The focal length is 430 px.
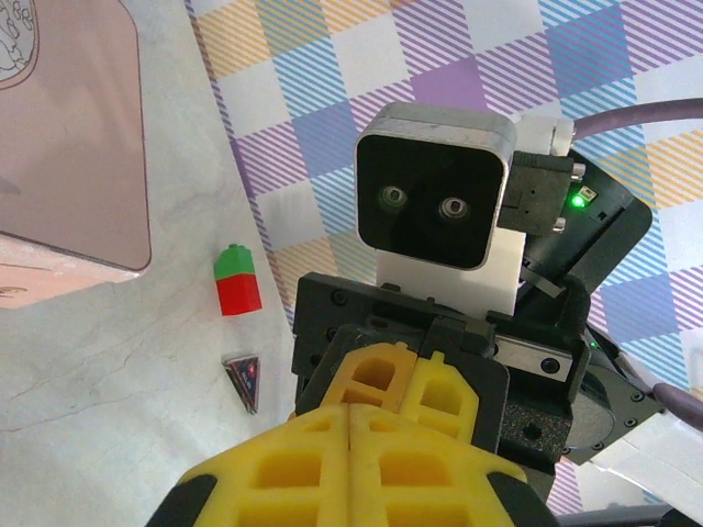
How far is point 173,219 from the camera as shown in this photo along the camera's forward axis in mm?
409

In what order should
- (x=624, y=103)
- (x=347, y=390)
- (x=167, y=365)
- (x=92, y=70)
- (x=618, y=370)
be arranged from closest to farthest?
(x=347, y=390) → (x=92, y=70) → (x=618, y=370) → (x=167, y=365) → (x=624, y=103)

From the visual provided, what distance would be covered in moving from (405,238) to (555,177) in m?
0.046

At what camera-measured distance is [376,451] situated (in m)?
0.069

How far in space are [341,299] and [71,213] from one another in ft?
0.414

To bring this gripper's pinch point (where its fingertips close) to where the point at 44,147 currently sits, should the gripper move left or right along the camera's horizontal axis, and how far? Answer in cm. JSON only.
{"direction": "left", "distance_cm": 12.8}

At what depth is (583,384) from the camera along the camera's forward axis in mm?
216

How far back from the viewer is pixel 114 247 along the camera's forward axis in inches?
8.06

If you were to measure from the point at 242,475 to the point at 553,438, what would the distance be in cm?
12.0

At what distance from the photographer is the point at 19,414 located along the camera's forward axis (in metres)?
0.226

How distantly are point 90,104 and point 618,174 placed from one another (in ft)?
1.977

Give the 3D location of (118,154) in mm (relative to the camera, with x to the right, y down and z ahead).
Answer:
(-118, -58, 223)

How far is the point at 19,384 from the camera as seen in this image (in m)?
0.230

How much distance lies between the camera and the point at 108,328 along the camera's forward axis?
29.9cm

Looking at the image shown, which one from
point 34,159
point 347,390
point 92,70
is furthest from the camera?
point 92,70

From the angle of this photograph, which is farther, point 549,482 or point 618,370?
point 618,370

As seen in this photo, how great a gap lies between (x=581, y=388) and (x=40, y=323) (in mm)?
300

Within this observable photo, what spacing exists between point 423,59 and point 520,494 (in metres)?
0.608

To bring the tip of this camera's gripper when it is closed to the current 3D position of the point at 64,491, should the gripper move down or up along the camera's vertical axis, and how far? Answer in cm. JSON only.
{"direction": "down", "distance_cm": 9.2}

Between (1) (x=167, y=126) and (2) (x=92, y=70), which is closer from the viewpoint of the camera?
(2) (x=92, y=70)

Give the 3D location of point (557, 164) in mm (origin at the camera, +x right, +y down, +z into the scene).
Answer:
(61, -29, 123)

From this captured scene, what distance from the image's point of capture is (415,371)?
11.9 cm

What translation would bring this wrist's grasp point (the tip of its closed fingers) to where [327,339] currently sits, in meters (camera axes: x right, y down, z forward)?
(-0.007, -0.008, 0.067)

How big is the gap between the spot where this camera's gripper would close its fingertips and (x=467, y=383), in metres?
0.040

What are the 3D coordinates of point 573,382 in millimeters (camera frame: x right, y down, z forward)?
(77, 40, 144)

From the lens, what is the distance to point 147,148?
39.8cm

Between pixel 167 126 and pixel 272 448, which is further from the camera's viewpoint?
pixel 167 126
